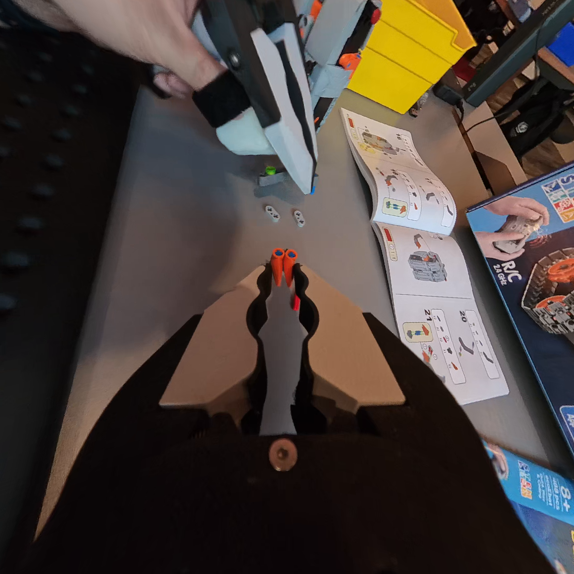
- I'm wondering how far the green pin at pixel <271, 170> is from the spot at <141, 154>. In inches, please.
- 4.0 in
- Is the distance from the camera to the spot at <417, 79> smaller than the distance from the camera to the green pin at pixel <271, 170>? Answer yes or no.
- no
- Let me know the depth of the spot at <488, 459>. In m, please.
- 0.053 m
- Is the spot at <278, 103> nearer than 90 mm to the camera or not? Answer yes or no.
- no
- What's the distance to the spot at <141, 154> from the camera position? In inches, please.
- 7.4 in
